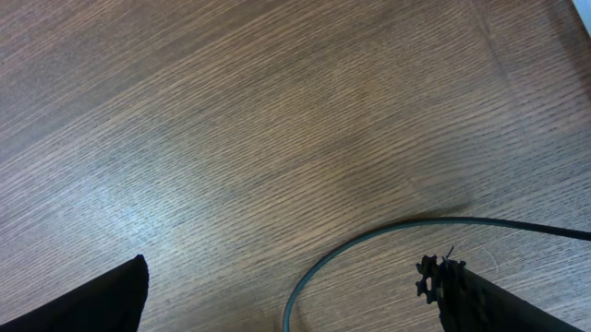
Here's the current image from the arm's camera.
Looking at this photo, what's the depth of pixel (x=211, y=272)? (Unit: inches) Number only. 8.0
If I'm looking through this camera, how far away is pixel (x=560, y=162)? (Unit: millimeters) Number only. 178
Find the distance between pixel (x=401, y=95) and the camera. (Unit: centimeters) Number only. 18.8
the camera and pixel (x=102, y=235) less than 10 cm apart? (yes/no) No.
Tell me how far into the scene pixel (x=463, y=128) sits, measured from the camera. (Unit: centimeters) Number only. 18.4
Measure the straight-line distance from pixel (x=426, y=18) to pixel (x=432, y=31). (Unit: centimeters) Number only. 0.9
